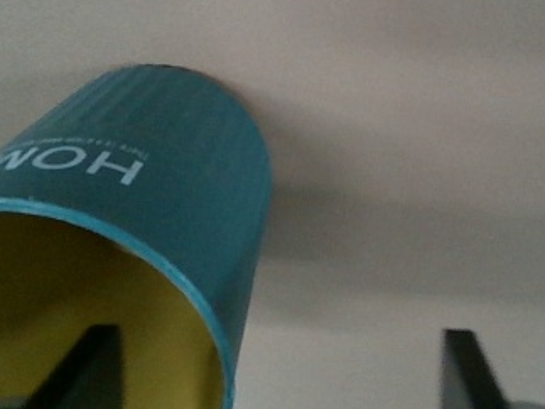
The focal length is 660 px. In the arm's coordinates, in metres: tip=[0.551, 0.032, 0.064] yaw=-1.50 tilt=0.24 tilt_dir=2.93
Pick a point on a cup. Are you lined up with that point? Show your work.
Cup: pixel (117, 213)
Spot straight below the gripper: (310, 216)
Offset right in the image ~ -0.030 m
Offset up in the image ~ 0.050 m
Image right, in the arm's axes = (cos(yaw), sin(yaw)) = (cos(-1.50), sin(-1.50)) = (0.071, -0.997)
Image up, in the arm's axes = (-sin(yaw), cos(yaw)) = (0.997, 0.071)
Move = offset right * image right + offset up * image up = -0.030 * (0.071, -0.997) + 0.050 * (0.997, 0.071) = (0.048, 0.033) m
Goal = tip + move = (0.551, 0.032) + (0.048, 0.033) = (0.599, 0.065) m
Distance to move = sqrt(0.048**2 + 0.033**2) = 0.058 m
Lined up (within 0.02 m)? 0.058 >= 0.02, so no
